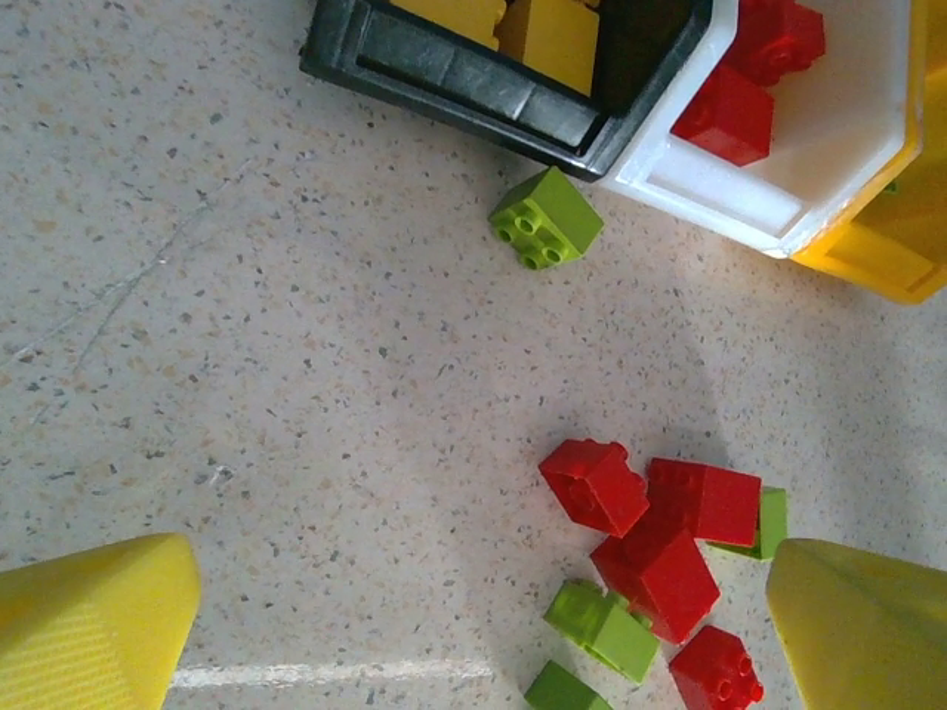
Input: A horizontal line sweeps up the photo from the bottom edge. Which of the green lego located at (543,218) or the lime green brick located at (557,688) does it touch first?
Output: the lime green brick
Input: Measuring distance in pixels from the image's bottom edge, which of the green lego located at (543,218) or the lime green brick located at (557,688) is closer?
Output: the lime green brick
